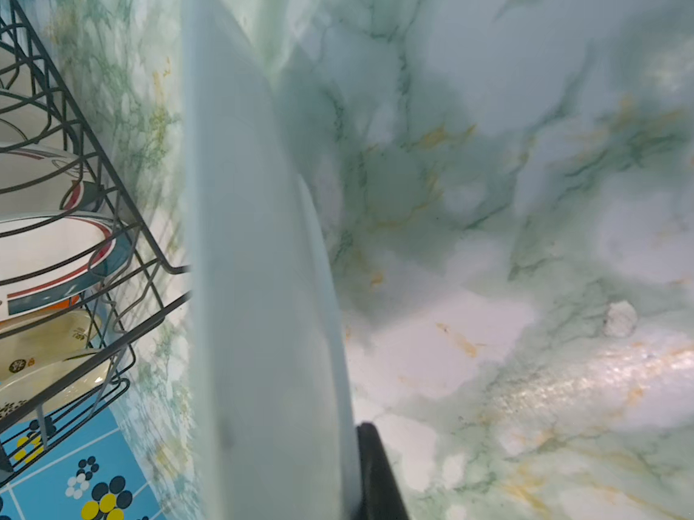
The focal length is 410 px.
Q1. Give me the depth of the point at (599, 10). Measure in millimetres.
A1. 91 mm

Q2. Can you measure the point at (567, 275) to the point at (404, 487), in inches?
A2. 5.7 in

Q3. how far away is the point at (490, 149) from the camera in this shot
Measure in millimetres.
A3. 119 mm

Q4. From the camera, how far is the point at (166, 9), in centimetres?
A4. 19.4 cm

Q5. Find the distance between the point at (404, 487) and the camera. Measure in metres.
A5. 0.217 m

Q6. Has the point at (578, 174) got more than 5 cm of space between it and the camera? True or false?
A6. true

